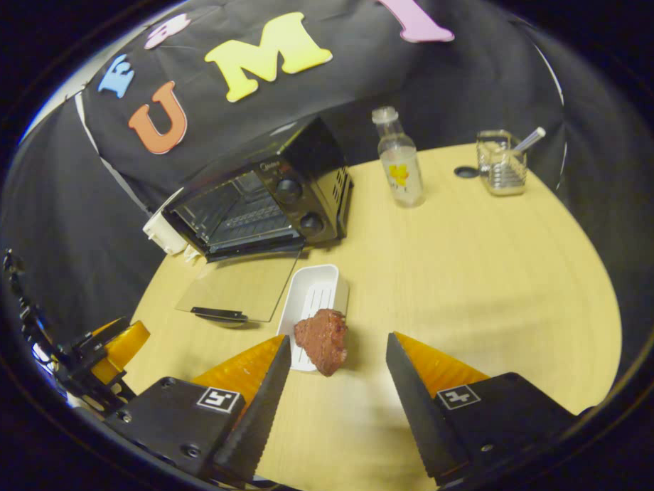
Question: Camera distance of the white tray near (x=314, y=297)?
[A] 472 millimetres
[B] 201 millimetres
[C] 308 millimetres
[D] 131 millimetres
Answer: C

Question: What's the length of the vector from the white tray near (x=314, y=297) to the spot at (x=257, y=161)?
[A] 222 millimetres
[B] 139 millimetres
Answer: A

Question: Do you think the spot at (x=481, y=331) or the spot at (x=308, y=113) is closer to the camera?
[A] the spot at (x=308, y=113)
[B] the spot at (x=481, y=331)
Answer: B

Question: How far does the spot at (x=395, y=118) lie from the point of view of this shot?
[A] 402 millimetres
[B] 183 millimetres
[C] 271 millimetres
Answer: C

